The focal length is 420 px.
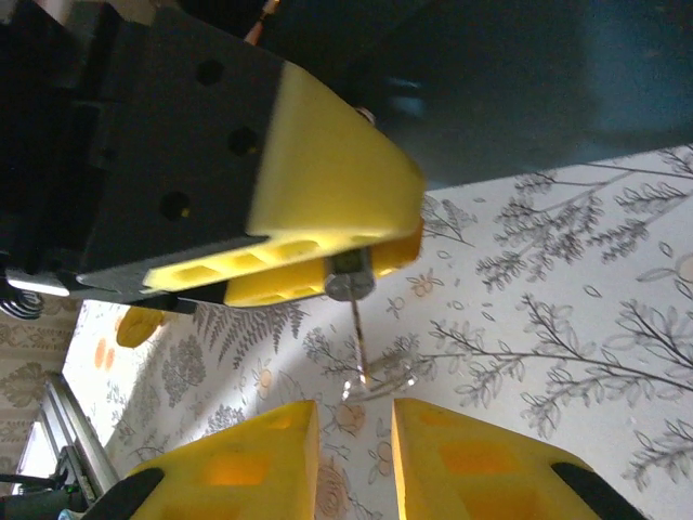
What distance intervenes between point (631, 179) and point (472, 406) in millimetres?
97

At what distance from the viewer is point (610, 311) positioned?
0.13 m

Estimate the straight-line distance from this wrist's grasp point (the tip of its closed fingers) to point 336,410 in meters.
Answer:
0.12

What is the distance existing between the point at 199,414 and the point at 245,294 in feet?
0.69

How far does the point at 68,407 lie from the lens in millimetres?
531

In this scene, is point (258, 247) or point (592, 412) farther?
point (592, 412)

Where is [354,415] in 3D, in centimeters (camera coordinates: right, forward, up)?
(0.2, 19.8, -7.3)

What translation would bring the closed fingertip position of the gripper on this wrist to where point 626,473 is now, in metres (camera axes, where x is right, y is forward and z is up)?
(0.079, 0.028, -0.026)

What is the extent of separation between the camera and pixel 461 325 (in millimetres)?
170

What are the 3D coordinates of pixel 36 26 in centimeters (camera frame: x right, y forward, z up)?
(-6.7, 9.0, 5.0)

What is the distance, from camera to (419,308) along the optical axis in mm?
186

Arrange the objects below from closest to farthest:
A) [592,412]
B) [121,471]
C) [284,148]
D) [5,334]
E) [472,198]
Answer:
[284,148] < [592,412] < [472,198] < [121,471] < [5,334]

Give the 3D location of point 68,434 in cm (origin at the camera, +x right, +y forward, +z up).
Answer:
(-33.9, 50.4, -21.1)

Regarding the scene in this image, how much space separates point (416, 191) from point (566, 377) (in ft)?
0.29

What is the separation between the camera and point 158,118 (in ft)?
0.27

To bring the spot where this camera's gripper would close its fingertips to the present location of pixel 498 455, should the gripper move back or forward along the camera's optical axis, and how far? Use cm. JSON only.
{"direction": "back", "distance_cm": 2.4}

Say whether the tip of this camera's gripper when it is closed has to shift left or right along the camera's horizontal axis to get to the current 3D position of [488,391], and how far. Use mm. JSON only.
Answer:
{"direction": "right", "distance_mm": 50}

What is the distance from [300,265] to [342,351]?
0.339 ft

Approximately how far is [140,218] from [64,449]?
0.53 metres

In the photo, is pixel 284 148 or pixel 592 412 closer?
pixel 284 148

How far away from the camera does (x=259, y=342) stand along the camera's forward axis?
267 millimetres

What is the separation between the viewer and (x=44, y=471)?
53.5 centimetres

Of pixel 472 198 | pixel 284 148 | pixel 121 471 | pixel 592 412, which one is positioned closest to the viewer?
pixel 284 148

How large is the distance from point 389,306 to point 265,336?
9.9cm

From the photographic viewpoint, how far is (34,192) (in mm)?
87

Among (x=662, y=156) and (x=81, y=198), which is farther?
(x=662, y=156)

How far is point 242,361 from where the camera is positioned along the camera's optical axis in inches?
10.86
